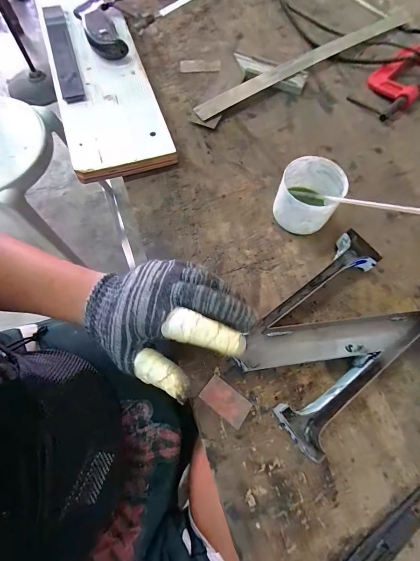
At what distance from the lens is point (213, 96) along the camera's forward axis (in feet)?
1.290

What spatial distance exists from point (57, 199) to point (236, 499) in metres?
1.386

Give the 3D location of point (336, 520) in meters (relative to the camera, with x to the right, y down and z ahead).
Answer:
(0.103, 0.196, 0.229)

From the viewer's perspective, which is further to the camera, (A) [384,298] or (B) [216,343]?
(A) [384,298]

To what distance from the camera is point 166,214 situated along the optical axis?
1.088 ft

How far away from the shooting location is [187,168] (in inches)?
14.00

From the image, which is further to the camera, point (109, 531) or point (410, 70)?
point (410, 70)

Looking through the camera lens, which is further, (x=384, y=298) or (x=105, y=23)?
(x=105, y=23)

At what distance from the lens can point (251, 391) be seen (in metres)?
0.264

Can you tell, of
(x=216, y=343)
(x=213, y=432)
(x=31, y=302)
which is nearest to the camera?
(x=216, y=343)

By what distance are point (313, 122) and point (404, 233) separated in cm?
19.5

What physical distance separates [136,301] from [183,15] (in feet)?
1.668

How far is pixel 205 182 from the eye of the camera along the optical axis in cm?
34.9

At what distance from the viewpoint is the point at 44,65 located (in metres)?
1.518

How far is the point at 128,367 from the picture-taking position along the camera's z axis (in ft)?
0.803

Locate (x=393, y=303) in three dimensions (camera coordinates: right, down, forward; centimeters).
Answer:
(19.6, 2.4, 29.8)

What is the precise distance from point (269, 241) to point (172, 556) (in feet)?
1.231

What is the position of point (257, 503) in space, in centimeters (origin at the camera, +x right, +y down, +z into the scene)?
(4.0, 18.5, 23.2)

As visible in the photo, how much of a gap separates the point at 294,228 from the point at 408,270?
13.5 centimetres

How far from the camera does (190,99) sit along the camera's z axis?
1.308 ft

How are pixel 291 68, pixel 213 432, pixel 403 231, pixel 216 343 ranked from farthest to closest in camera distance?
pixel 291 68 → pixel 403 231 → pixel 213 432 → pixel 216 343

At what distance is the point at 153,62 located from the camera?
433mm
